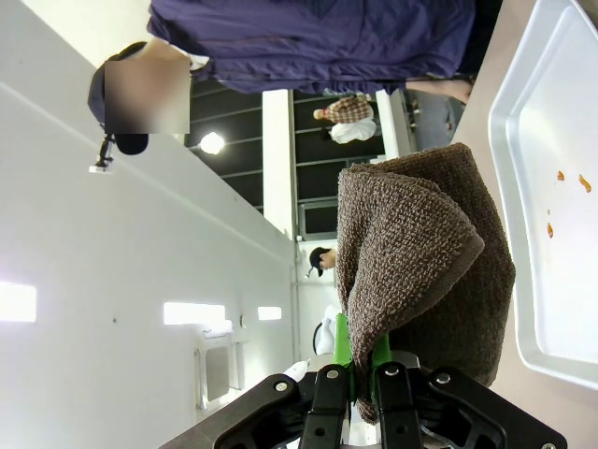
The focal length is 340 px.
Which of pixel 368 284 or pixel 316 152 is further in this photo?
pixel 316 152

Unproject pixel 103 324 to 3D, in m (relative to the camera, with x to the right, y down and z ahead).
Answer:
(-1.152, 0.537, 1.791)

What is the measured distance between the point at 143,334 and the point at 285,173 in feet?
16.995

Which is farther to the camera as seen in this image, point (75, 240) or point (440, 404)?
point (75, 240)

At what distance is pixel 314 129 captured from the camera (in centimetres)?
718.3

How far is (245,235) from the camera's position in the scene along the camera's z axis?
431.4 centimetres

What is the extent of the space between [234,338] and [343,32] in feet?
11.425

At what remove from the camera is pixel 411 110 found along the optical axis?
432.5 cm

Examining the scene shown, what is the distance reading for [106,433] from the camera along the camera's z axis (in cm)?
158.8

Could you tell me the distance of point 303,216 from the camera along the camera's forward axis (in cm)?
686.2

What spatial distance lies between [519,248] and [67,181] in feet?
6.674

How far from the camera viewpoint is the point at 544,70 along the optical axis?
0.270 metres

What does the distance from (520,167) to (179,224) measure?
9.077 feet

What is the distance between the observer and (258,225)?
15.918 feet

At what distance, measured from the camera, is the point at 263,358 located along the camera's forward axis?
170.39 inches

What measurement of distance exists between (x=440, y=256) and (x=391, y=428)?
5.5cm

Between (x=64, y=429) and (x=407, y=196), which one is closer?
(x=407, y=196)

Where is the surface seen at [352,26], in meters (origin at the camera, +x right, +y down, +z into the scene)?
(0.103, -0.366, 0.518)

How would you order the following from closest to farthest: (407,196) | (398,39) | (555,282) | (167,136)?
(407,196) < (555,282) < (398,39) < (167,136)

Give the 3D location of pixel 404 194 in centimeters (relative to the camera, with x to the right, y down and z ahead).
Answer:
(3.8, -1.4, 11.3)

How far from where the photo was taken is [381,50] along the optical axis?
555 millimetres

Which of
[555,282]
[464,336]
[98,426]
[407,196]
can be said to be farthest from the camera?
[98,426]

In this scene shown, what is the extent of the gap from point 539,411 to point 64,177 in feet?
6.985
